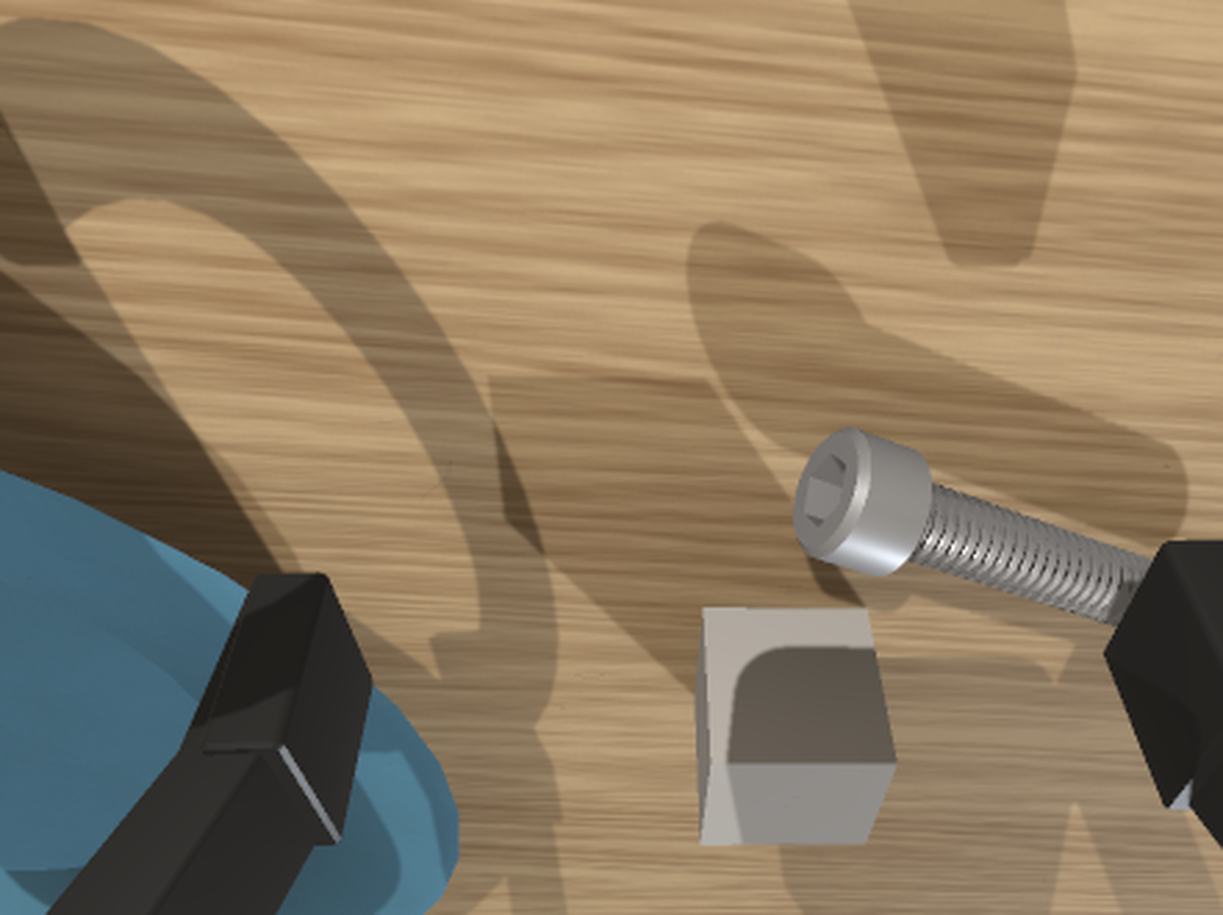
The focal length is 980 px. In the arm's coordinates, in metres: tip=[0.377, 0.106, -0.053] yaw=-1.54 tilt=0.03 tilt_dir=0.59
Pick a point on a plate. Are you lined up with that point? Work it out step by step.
Plate: at (20, 694)
Going straight down, the gripper lands at: (731, 468)
Gap right in the image ≈ -0.126 m
Gap up in the image ≈ -0.049 m
Image right, in the arm's axes = (cos(yaw), sin(yaw)) = (cos(-1.54), sin(-1.54)) = (0.031, -1.000)
Image up, in the arm's axes = (-sin(yaw), cos(yaw)) = (1.000, 0.031)
Move = gap right × image right + gap up × image up = -0.126 × (0.031, -1.000) + (-0.049) × (1.000, 0.031) = (-0.053, 0.124) m
New position = tip + move = (0.377, 0.106) + (-0.053, 0.124) = (0.324, 0.230) m
Distance to move = √((-0.053)² + 0.124²) = 0.135 m
Lined up (within 0.02 m)? 0.135 ≥ 0.02, so no
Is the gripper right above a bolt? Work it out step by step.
Bolt: at (949, 530)
Going straight down, the gripper lands at: (731, 468)
Gap right in the image ≈ 0.029 m
Gap up in the image ≈ 0.000 m
Image right, in the arm's axes = (cos(yaw), sin(yaw)) = (cos(-1.54), sin(-1.54)) = (0.031, -1.000)
Image up, in the arm's axes = (-sin(yaw), cos(yaw)) = (1.000, 0.031)
Move = gap right × image right + gap up × image up = 0.029 × (0.031, -1.000) + 0.000 × (1.000, 0.031) = (0.001, -0.029) m
New position = tip + move = (0.377, 0.106) + (0.001, -0.029) = (0.378, 0.077) m
Distance to move = √(0.001² + (-0.029)²) = 0.029 m
Lined up (within 0.02 m)? 0.029 ≥ 0.02, so no
